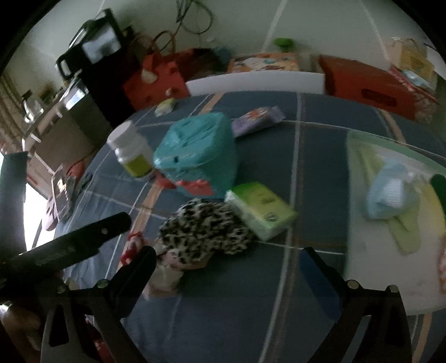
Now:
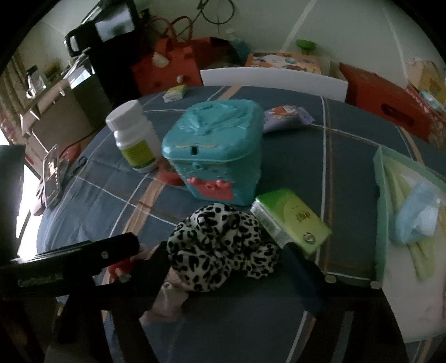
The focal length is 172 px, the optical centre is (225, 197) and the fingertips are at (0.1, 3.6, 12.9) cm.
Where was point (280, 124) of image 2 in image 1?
[253, 126]
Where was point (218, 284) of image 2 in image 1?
[198, 258]
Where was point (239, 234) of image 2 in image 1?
[213, 219]
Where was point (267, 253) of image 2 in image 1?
[238, 232]
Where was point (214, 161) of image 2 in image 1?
[189, 166]
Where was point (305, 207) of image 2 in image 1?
[271, 193]
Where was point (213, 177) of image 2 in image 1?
[195, 178]
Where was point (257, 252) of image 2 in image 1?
[231, 233]
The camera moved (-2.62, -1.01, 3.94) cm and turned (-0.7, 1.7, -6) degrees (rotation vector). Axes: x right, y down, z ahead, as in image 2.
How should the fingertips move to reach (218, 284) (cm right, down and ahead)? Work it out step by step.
Match in image 1: (198, 258)
Lens distortion: too large to triangulate
Estimated depth ≈ 12.1 cm
Right of the camera ≈ -0.6 cm
Down from the camera ≈ 6.7 cm
From the fingertips = (right, down, depth) - fingertips = (-0.6, 6.7, 12.1) - (0.1, 3.6, 12.9) = (-0.7, 3.1, -0.8) cm
If I closed now, would that point be between the fingertips? no
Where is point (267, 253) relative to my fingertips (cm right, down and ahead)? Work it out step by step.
Match in image 1: (238, 232)
Lens distortion: small
Corrected for the turn = (238, 232) rotated by (0.7, -1.7, 6) degrees = (229, 231)
Shift in x = 229 - 267 = -38 px
Pixels from centre = 229 - 225 = 4 px
Depth = (focal length × move right - pixels from centre × move ahead) / shift = (172 × (-2.62) - 4 × 3.94) / (-38) = (-450.64 - 15.76) / (-38) = -466.4 / (-38) = 12.3 cm
Right of the camera ≈ 3.1 cm
Down from the camera ≈ 4.2 cm
From the fingertips = (right, down, depth) - fingertips = (3.1, 4.2, 12.3) - (0.1, 3.6, 12.9) = (3.0, 0.6, -0.6) cm
If I closed now, would that point be between the fingertips? maybe
